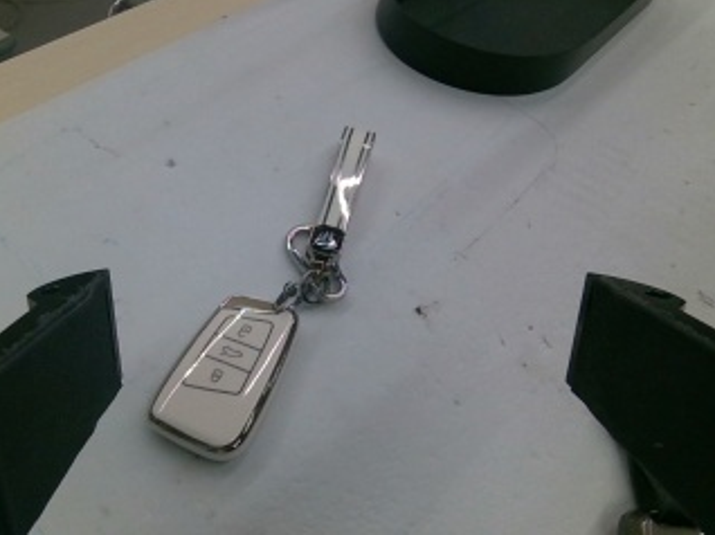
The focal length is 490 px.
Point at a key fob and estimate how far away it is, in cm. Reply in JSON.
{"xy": [212, 396], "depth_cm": 18.5}
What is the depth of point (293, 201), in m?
0.26
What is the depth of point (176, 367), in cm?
19.3
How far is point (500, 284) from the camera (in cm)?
23.9
